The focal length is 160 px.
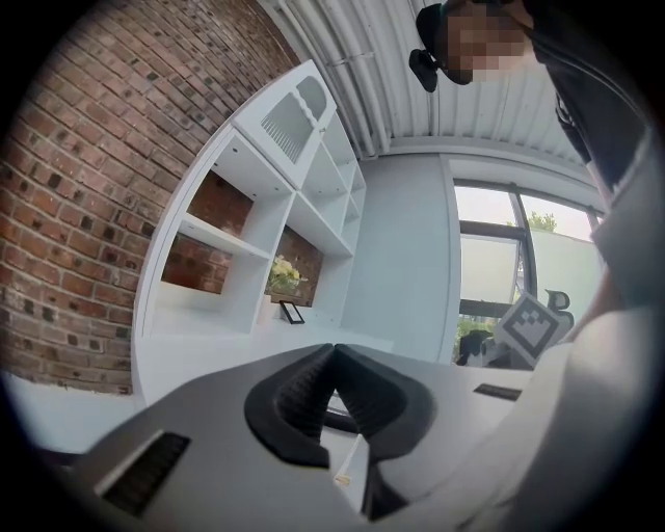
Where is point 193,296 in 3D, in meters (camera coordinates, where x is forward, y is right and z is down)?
(0.419, -0.459, 0.109)

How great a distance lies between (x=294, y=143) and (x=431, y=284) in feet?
4.06

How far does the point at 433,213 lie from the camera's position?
4.043 ft

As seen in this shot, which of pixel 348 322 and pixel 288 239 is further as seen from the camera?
pixel 348 322

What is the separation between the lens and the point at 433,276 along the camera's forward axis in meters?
1.09

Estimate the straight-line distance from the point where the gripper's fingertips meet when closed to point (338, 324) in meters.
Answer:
0.95

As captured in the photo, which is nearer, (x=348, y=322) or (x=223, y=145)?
(x=223, y=145)

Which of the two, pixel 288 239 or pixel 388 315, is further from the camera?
pixel 388 315

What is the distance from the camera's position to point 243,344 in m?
0.34

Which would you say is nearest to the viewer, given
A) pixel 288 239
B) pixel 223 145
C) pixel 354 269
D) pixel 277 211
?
pixel 223 145

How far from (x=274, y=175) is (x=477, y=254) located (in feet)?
6.29

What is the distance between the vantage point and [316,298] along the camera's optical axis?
1117 millimetres

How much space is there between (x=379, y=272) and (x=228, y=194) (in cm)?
115.1

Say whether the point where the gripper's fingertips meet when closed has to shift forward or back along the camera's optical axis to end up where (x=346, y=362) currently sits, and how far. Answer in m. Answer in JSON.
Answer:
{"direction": "back", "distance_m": 0.018}

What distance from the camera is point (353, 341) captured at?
711 millimetres

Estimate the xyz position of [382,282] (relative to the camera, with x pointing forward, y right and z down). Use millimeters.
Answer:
(1233, 417, 146)

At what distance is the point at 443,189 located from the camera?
1256mm

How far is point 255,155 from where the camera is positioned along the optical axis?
13.68 inches

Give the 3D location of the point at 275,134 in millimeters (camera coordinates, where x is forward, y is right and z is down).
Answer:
(375, -166, -388)

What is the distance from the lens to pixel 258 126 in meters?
0.31

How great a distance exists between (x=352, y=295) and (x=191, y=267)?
43.48 inches

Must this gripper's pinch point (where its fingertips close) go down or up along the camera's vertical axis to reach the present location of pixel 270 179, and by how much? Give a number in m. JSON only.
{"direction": "up", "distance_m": 0.323}

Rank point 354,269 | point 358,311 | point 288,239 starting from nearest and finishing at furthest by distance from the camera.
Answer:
point 288,239, point 358,311, point 354,269

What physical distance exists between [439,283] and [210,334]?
4.444 ft

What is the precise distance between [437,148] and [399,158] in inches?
18.11

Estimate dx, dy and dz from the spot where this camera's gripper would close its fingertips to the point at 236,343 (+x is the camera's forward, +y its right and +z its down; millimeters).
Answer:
(215, -240, 141)

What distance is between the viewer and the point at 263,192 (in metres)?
0.52
